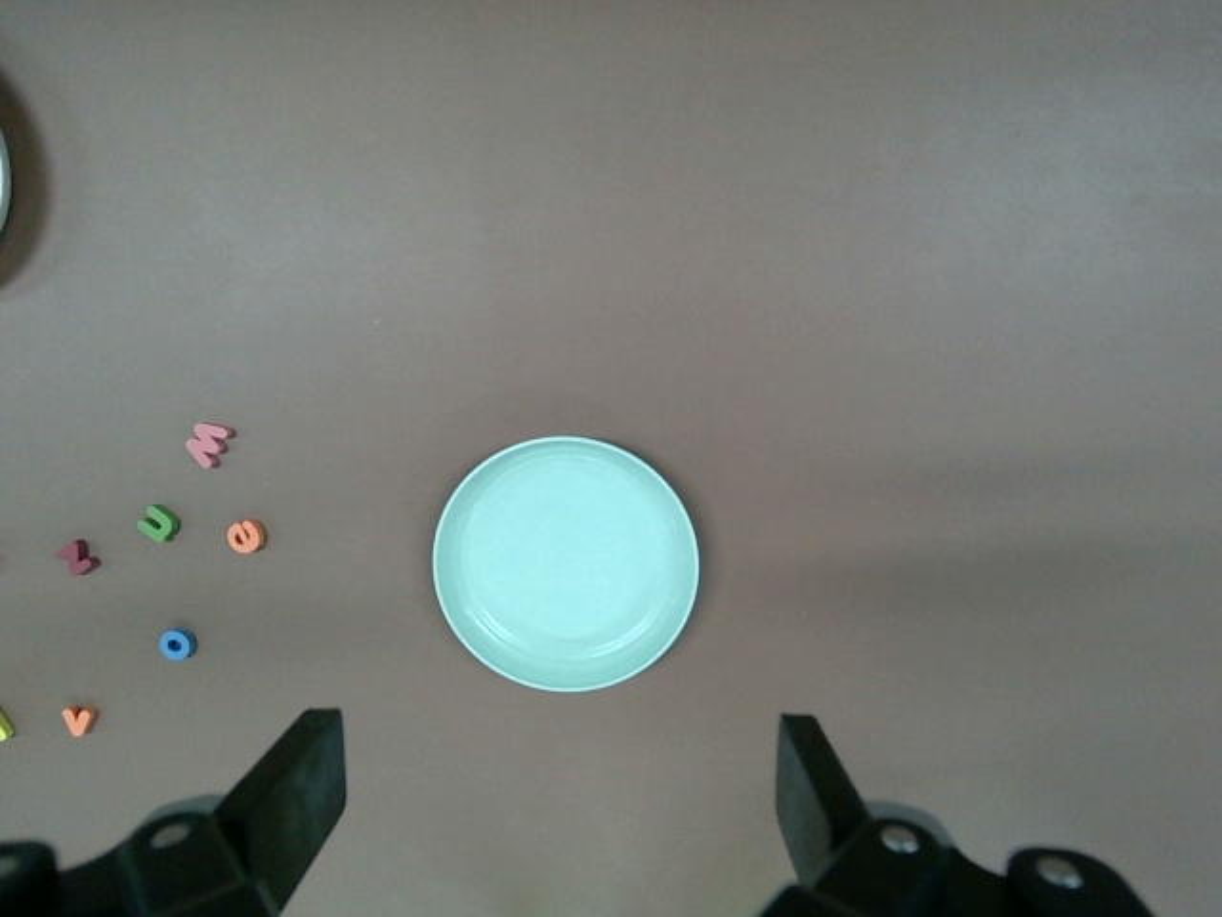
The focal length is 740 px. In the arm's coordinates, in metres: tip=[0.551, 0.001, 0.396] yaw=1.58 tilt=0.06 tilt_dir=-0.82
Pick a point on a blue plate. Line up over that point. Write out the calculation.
Blue plate: pixel (566, 558)
Going straight down, the gripper lands at: (619, 460)
Error right in the image ≈ -0.043 m
Error up in the image ≈ -0.078 m
Image right, in the arm's axes = (cos(yaw), sin(yaw)) = (cos(1.58), sin(1.58)) = (-0.009, 1.000)
Image up, in the arm's axes = (-sin(yaw), cos(yaw)) = (-1.000, -0.009)
Move = error right · image right + error up · image up = -0.043 · (-0.009, 1.000) + (-0.078) · (-1.000, -0.009) = (0.078, -0.042) m
New position = tip + move = (0.551, 0.001) + (0.078, -0.042) = (0.629, -0.041) m
Length of the move = √(0.078² + (-0.042)²) = 0.089 m
Lined up before the move (within 0.02 m)? 0.089 ≥ 0.02, so no
